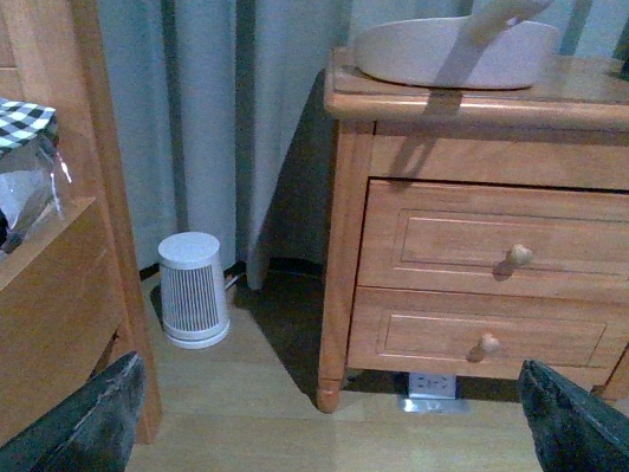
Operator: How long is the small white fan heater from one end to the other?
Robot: Approx. 0.227 m.
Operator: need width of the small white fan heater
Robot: Approx. 0.117 m.
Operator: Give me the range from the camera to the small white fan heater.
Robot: Approx. 0.878 m.
